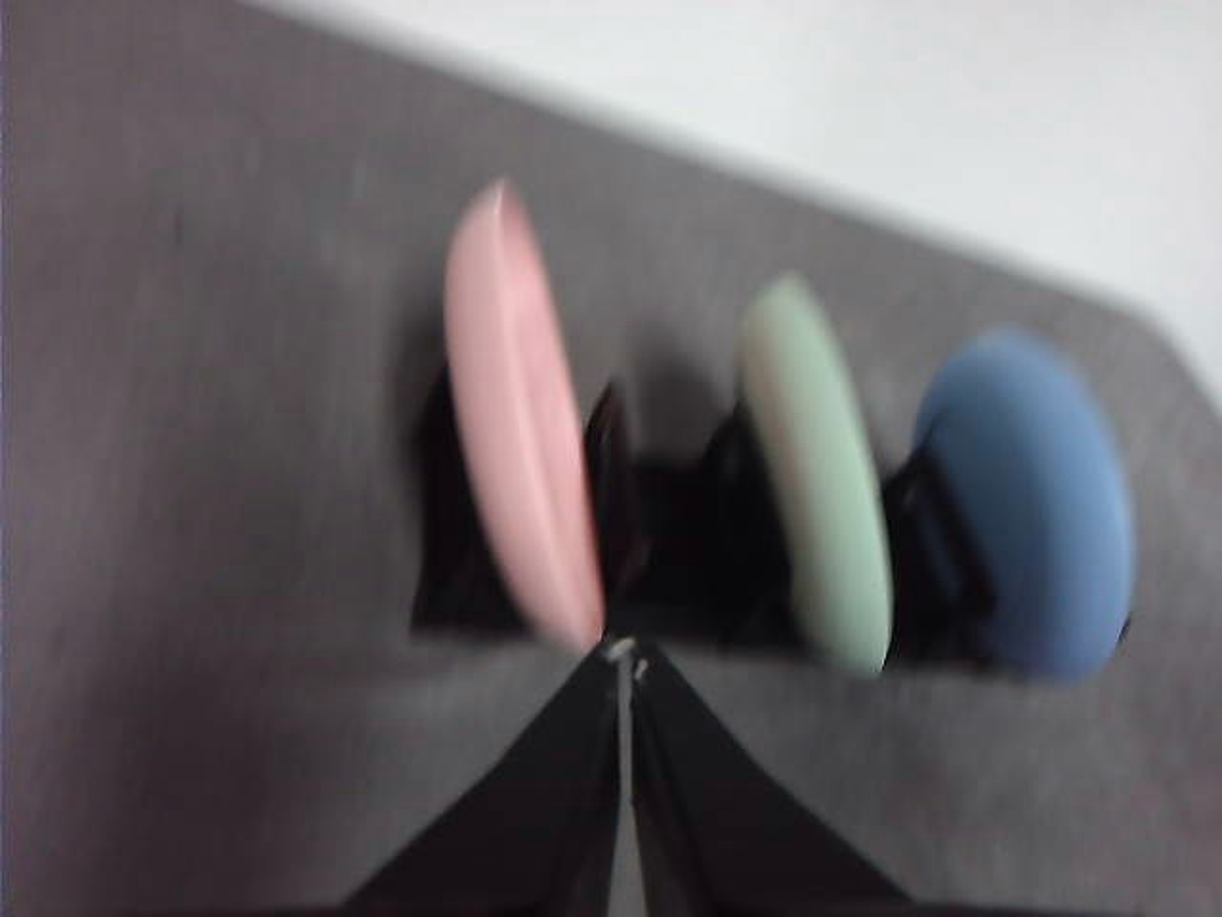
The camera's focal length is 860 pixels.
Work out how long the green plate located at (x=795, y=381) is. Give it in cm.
~18.0 cm
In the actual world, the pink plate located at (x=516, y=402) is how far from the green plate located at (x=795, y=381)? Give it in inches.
~5.4 in
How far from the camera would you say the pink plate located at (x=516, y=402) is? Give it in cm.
~27.3 cm
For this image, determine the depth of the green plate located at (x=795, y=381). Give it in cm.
~35.9 cm
